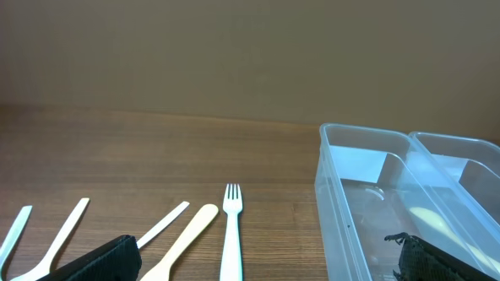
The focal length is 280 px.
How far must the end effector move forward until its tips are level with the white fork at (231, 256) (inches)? 5.6 inches
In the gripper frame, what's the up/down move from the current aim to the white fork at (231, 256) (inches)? 6.2 inches down
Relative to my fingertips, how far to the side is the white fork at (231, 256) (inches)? 1.6 inches left
